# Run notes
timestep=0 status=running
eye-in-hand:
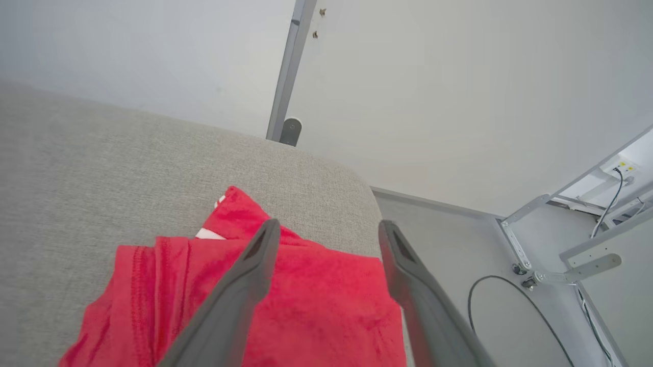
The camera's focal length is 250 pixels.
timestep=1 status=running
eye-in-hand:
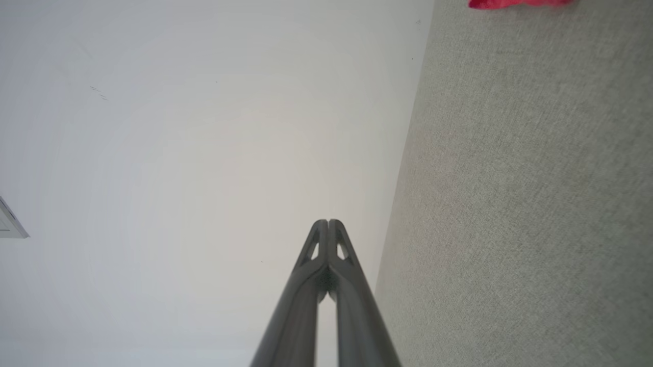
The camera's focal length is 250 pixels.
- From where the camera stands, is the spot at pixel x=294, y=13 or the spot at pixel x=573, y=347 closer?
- the spot at pixel x=573, y=347
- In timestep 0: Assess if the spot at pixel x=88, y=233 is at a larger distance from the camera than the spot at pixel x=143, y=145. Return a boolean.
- false
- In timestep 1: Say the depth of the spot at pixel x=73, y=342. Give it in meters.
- ~0.829 metres
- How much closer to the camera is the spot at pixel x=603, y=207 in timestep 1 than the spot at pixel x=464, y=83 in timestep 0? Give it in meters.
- 0.418 metres
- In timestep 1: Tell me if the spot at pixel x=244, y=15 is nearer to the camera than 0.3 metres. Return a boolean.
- false
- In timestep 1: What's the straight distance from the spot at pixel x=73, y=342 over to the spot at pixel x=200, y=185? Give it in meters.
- ~0.802 metres
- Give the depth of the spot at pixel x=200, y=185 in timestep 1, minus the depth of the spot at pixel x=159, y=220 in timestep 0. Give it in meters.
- 0.408 metres
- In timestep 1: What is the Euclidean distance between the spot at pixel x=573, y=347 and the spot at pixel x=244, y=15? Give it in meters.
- ~0.622 metres
